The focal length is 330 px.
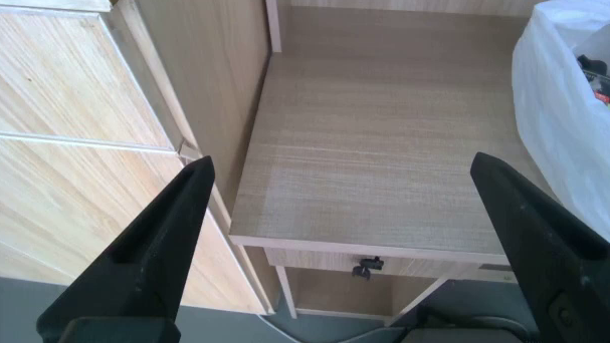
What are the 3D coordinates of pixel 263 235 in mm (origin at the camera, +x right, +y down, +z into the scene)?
(-46, 73, 378)

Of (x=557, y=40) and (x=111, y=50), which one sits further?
(x=557, y=40)

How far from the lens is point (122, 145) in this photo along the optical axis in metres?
0.309

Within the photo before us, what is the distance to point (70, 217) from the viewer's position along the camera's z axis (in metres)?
0.470

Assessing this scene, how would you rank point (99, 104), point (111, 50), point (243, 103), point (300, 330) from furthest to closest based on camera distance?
1. point (300, 330)
2. point (243, 103)
3. point (99, 104)
4. point (111, 50)

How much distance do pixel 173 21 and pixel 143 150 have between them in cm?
11.9

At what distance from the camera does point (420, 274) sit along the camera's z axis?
487mm

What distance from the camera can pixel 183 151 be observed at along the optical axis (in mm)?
314

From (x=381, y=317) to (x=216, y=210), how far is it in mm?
705

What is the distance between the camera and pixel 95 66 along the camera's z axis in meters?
0.232

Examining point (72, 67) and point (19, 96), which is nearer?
point (72, 67)

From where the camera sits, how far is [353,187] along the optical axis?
0.412 m

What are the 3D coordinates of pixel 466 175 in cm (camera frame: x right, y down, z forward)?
(20.8, 0.5, 42.2)

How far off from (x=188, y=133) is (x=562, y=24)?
49.7 cm

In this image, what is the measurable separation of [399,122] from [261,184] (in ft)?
0.703

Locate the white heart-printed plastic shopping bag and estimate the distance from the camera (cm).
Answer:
(571, 113), 35.0 cm

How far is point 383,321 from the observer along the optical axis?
983 millimetres

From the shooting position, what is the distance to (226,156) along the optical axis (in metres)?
0.413
